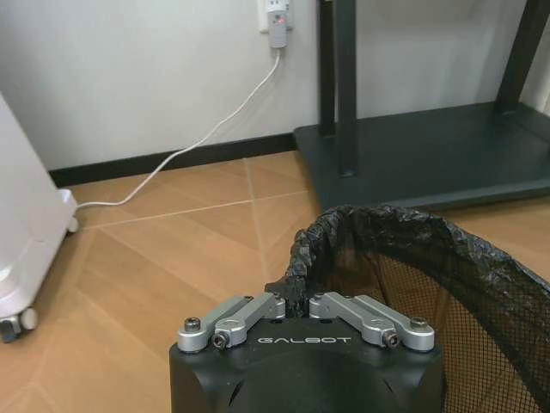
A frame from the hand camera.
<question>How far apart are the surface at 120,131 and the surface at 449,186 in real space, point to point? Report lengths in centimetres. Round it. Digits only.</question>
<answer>87</answer>
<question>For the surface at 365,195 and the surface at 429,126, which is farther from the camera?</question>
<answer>surface at 429,126</answer>
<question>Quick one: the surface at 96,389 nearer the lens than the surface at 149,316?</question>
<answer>Yes.</answer>
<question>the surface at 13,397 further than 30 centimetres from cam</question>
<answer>Yes.</answer>
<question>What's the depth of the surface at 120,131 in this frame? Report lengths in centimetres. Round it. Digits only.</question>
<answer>96</answer>
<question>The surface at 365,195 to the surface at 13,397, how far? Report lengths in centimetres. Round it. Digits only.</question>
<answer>71</answer>
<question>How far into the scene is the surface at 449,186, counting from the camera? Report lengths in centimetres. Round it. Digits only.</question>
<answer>72</answer>
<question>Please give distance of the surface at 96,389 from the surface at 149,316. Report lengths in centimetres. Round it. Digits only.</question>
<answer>14</answer>
